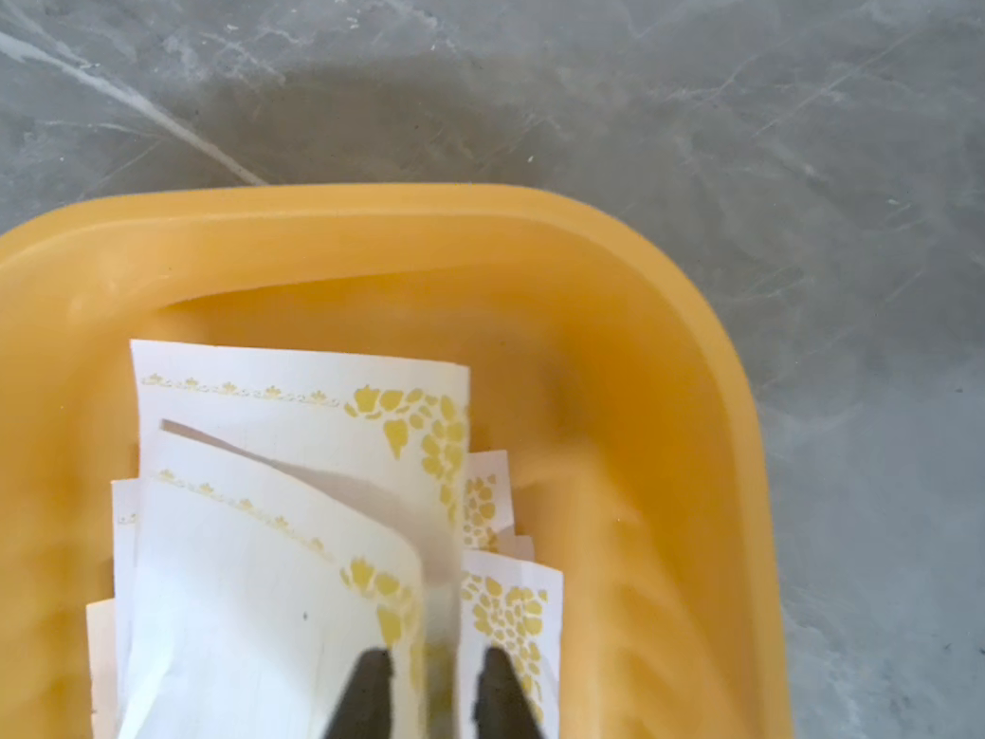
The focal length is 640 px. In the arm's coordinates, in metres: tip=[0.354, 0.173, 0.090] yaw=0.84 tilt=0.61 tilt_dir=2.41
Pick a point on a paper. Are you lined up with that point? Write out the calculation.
Paper: at (277, 583)
Spot straight below the gripper: (424, 639)
Gap right in the image: about -0.029 m
Gap up in the image: about 0.007 m
Image right, in the arm's axes = (cos(yaw), sin(yaw)) = (cos(0.84), sin(0.84)) = (0.667, 0.745)
Image up, in the arm's axes = (-sin(yaw), cos(yaw)) = (-0.745, 0.667)
Move = gap right * image right + gap up * image up = -0.029 * (0.667, 0.745) + 0.007 * (-0.745, 0.667) = (-0.025, -0.017) m
Goal = tip + move = (0.354, 0.173) + (-0.025, -0.017) = (0.329, 0.156) m
Distance to move = sqrt((-0.025)^2 + (-0.017)^2) = 0.030 m
Lined up (within 0.02 m)? 0.030 >= 0.02, so no
